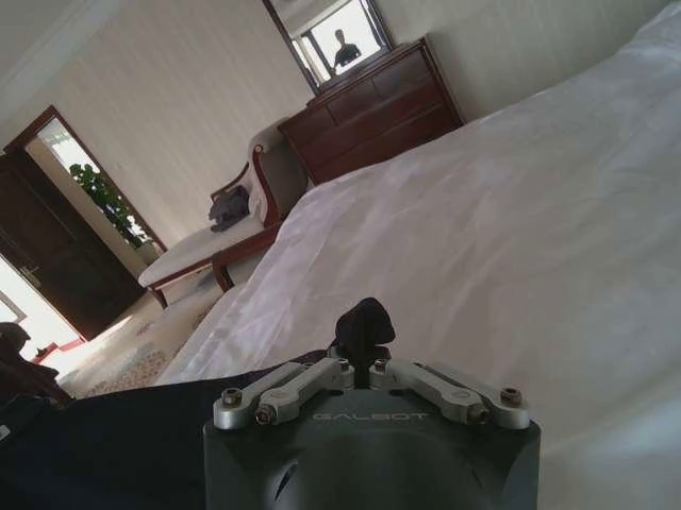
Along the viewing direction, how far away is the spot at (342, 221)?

44.3 inches

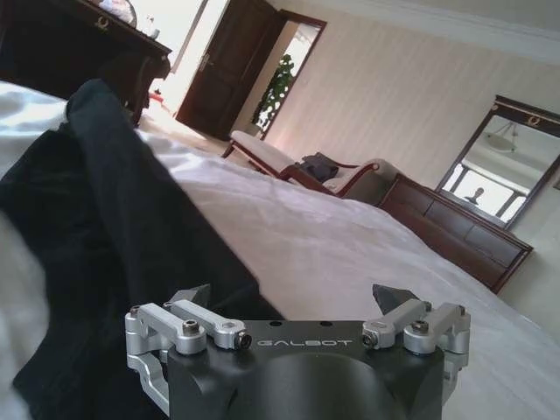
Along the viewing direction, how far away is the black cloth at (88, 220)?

11.9 inches

